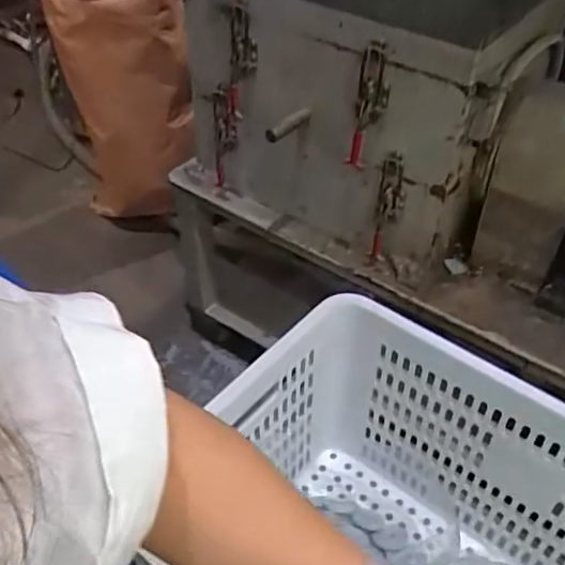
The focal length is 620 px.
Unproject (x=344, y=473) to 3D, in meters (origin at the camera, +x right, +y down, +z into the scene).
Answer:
(0.091, 0.282, 0.898)

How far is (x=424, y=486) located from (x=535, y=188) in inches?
18.33

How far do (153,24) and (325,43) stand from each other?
54.6 centimetres

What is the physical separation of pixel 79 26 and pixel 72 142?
0.917 meters

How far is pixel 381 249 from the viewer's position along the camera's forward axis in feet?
3.348

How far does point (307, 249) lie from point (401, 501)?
429 mm

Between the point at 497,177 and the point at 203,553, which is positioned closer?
the point at 203,553

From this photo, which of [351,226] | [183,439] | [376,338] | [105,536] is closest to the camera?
[105,536]

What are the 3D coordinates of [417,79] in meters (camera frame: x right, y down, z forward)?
(0.194, -0.289, 0.885)

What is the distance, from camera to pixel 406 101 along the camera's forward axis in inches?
37.32

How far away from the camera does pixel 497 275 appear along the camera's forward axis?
100.4 cm

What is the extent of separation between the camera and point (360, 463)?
881 millimetres

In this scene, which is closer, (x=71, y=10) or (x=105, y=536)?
(x=105, y=536)

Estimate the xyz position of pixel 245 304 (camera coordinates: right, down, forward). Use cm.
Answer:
(-9.7, 5.8, 162.9)

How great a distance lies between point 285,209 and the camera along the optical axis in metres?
1.093

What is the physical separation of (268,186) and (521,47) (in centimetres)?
44.8

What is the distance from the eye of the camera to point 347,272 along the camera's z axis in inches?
39.86

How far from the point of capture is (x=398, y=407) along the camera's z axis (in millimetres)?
777

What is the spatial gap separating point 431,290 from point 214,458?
736mm

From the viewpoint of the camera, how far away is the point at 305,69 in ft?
3.205

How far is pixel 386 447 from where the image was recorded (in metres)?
0.829

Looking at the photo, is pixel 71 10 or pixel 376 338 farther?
pixel 71 10

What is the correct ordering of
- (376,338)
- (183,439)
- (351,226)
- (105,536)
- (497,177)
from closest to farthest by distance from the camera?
(105,536) → (183,439) → (376,338) → (497,177) → (351,226)
